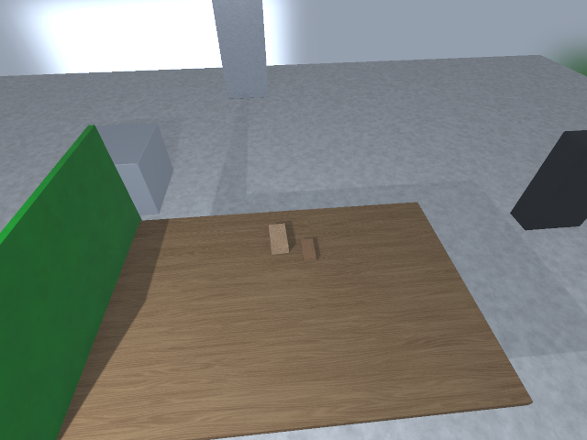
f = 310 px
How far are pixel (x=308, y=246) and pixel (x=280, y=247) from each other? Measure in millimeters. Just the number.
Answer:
108
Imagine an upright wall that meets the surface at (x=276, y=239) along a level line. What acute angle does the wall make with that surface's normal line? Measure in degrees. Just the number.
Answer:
0
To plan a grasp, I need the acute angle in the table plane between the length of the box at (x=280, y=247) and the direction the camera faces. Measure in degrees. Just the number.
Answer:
7
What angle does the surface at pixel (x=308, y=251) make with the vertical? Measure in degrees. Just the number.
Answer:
89
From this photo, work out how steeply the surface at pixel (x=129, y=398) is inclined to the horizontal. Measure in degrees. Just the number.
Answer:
0
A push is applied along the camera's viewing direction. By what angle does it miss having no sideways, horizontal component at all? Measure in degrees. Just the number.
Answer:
46
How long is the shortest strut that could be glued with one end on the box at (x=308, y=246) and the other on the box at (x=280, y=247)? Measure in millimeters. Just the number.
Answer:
49
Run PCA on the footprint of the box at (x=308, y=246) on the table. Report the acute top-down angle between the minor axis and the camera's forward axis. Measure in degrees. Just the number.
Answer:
84
